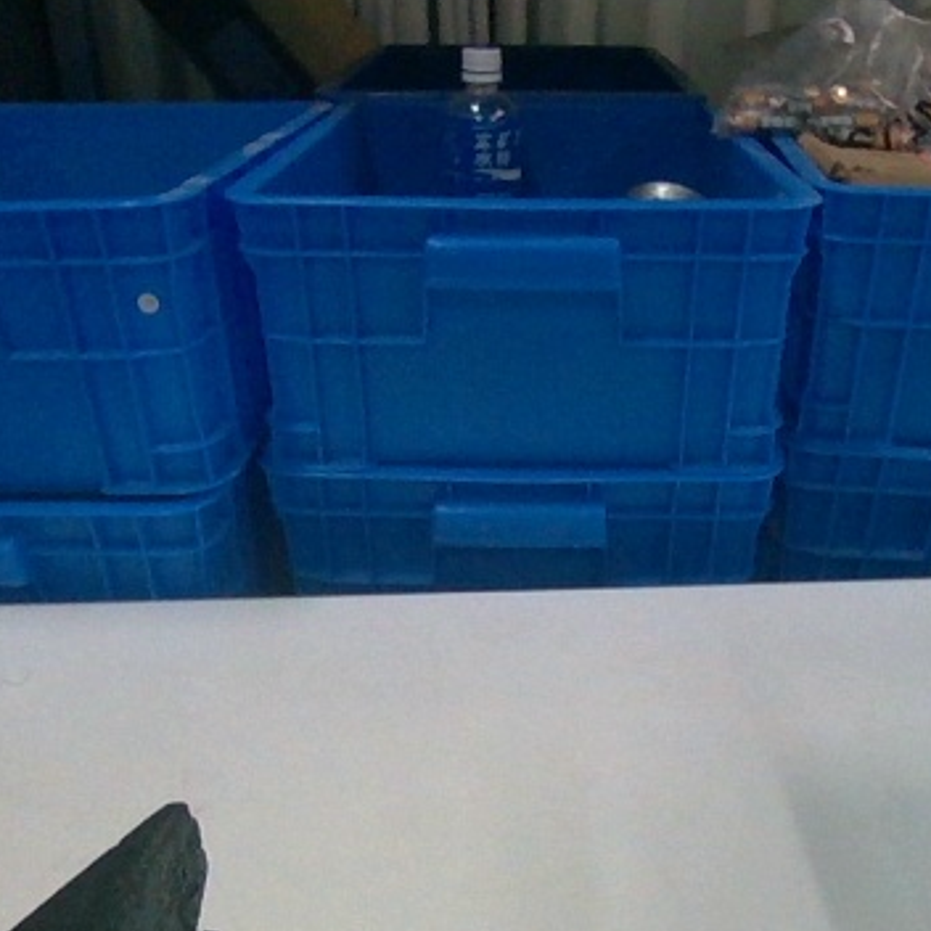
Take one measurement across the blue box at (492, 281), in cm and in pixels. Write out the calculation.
Actual span ≈ 28.8 cm
Endpoints: (257, 281), (789, 281)
Apparent span = 789 − 257 = 532 px
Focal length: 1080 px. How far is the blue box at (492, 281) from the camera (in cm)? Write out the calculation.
Depth = focal length × actual span ÷ apparent span = 1080 × 28.8 ÷ 532 = 58.5 cm
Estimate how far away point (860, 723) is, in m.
0.512
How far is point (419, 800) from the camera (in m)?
0.469
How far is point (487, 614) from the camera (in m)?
0.593
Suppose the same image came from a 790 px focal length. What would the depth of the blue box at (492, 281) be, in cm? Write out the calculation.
Depth = focal length × actual span ÷ apparent span = 790 × 28.8 ÷ 532 = 42.8 cm
